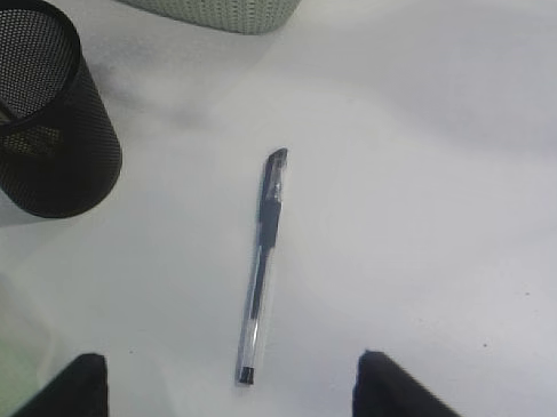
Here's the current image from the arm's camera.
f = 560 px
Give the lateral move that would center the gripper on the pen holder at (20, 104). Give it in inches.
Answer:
My estimate is 5.0 inches left.
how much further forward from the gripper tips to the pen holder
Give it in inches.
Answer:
Approx. 10.1 inches.
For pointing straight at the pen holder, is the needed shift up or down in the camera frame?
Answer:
It's up.
